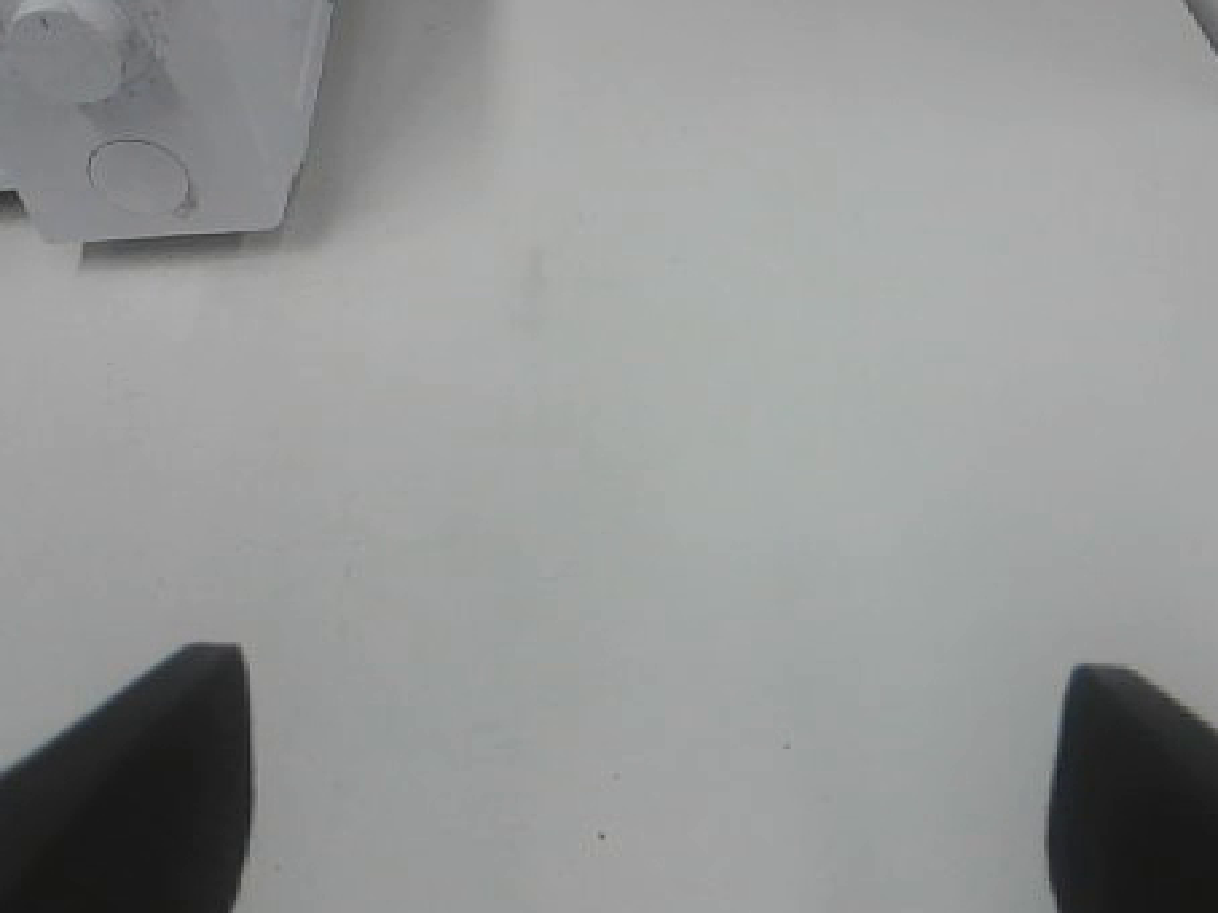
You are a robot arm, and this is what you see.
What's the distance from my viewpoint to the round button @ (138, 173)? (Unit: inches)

It's roughly 19.5 inches from the lens.

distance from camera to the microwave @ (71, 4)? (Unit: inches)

About 17.1 inches from the camera.

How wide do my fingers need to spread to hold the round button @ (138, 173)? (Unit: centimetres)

Maybe 3.5 centimetres.

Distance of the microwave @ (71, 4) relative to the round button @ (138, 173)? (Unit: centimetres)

Around 7.5 centimetres.

